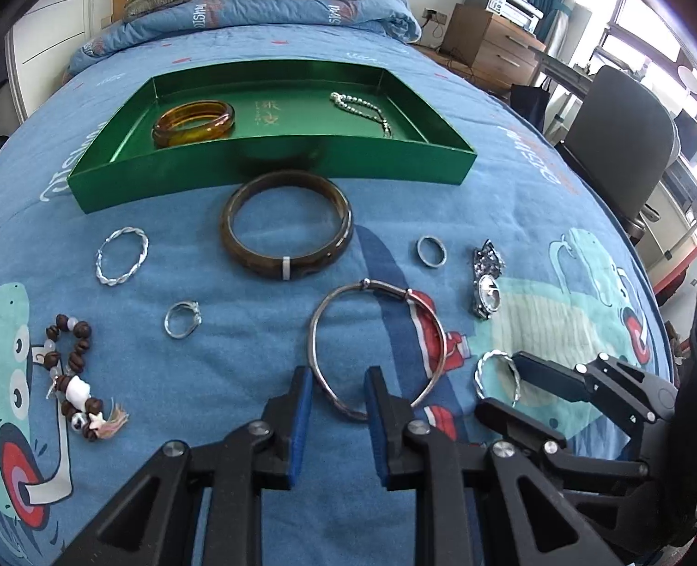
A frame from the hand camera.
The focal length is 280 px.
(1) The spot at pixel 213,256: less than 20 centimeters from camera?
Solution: yes
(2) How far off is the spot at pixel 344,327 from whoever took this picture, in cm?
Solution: The spot at pixel 344,327 is at a depth of 13.3 centimeters.
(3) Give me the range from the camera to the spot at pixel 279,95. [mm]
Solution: From the lens, the spot at pixel 279,95 is about 253 millimeters away.
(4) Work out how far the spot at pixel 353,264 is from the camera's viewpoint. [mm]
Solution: The estimated depth of the spot at pixel 353,264 from the camera is 151 millimeters.
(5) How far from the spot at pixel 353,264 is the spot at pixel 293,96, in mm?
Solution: The 3D distance between the spot at pixel 293,96 and the spot at pixel 353,264 comes to 231 millimeters.
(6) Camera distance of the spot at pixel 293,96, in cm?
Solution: The spot at pixel 293,96 has a depth from the camera of 25.8 centimeters.
